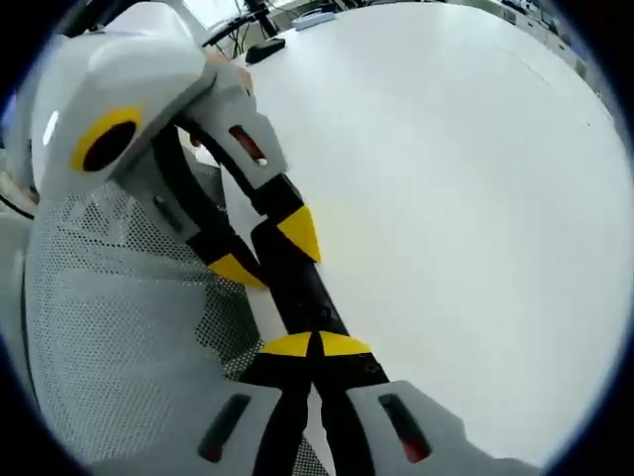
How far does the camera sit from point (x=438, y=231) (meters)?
Around 0.13 m.
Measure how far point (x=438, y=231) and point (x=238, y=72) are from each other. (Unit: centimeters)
It comes to 15 cm.
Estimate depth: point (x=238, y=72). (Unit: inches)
3 in from the camera.
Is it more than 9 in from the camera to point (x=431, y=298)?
no
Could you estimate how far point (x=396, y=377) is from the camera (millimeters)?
Depth: 109 mm.
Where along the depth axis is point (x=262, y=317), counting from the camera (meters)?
It's roughly 0.15 m from the lens.
